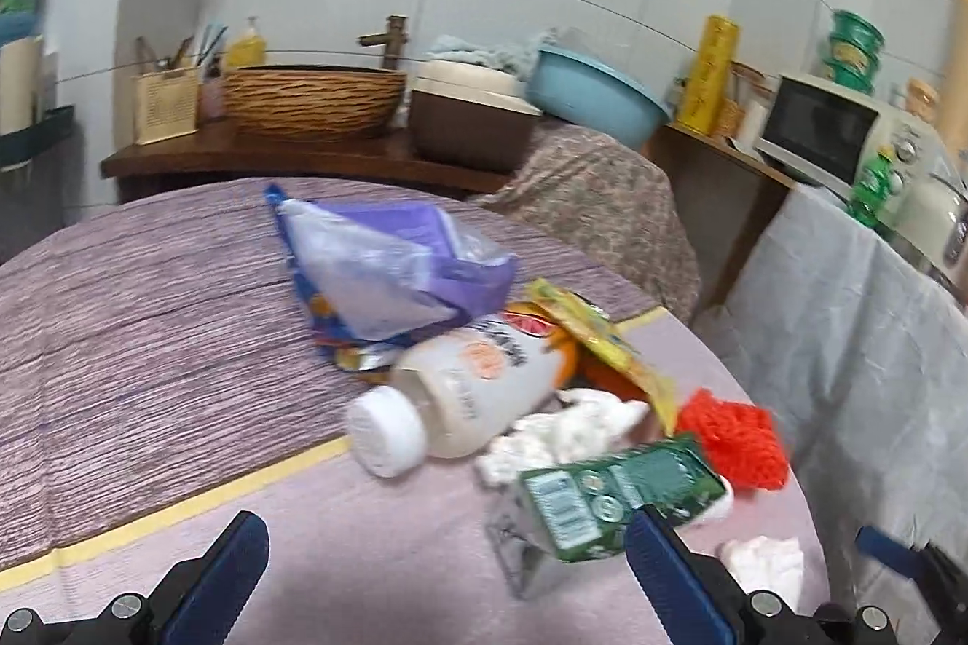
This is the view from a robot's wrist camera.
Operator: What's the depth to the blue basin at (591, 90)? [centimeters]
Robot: 69.7 centimeters.
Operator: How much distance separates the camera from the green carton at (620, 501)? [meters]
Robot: 0.170 meters.
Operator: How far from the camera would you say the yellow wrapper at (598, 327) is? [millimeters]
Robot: 261 millimeters.
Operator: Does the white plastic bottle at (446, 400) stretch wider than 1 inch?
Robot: Yes.
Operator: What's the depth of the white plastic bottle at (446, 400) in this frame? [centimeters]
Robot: 19.5 centimeters.
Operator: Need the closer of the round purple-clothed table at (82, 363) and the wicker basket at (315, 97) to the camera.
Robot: The round purple-clothed table.
